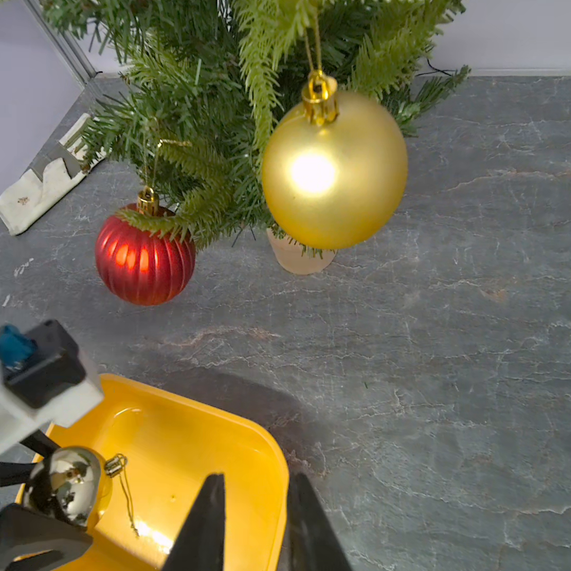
Input: In which lateral direction, left or right, does the gold ball @ (x=335, y=168) sit relative to the gripper?
1. left
2. right
Output: 2
Input: As seen by the hand camera, should the hand move up or down to line up on the tree @ (x=208, y=44)?
1. down
2. up
Output: 2
Input: I need to point straight at the red bauble @ (x=145, y=265). How much left/right, how much up/down?
1. left 6.0 centimeters, then up 1.4 centimeters
2. right 6.0 centimeters, then up 1.4 centimeters
Output: 1
Input: left or right of the jaws: the tree @ (x=208, y=44)
1. left
2. right
Output: 1
Input: If we only count the gripper's forward direction, how far is the gold ball @ (x=335, y=168) from the fingertips?
1. 6.8 centimeters
2. 13.4 centimeters
Output: 1
Input: How much further along its pointing direction must the tool tip go to reach the level of the red bauble @ (x=145, y=265)?
1. 6.7 centimeters
2. 11.8 centimeters
Output: 2
Input: wrist view, how much up or down to line the jaws with the gold ball @ (x=335, y=168)?
1. down 6.9 centimeters
2. up 6.9 centimeters
Output: 2
Input: How far is the tree @ (x=208, y=44) from me, looking through this camera?
1. 19.4 centimeters
2. 6.0 centimeters
3. 10.8 centimeters
Output: 1
